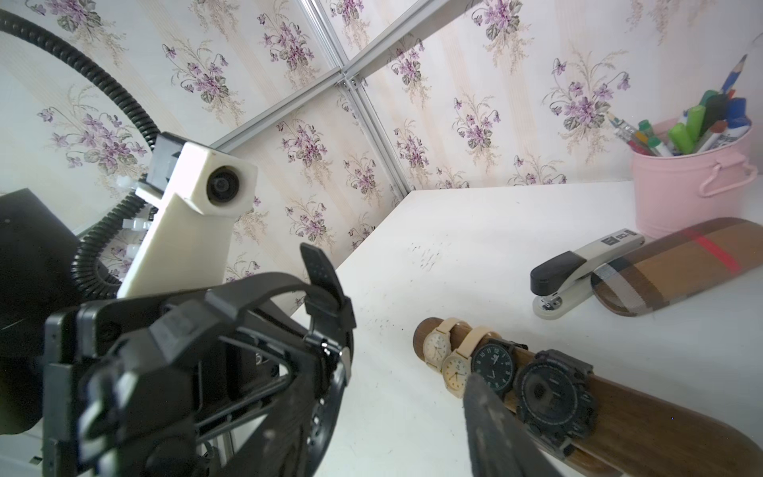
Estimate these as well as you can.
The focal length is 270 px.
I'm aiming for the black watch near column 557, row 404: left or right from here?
right
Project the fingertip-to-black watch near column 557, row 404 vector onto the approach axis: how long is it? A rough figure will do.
approximately 6 centimetres
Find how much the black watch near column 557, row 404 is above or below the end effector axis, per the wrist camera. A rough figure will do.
10 centimetres down
